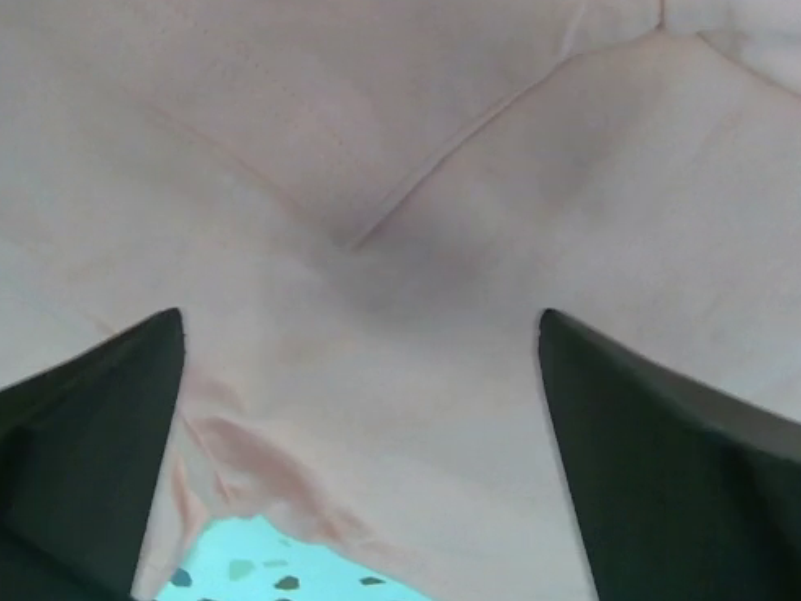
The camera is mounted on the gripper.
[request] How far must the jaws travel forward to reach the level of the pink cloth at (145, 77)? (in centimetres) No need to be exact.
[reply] 6
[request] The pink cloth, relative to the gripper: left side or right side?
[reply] left
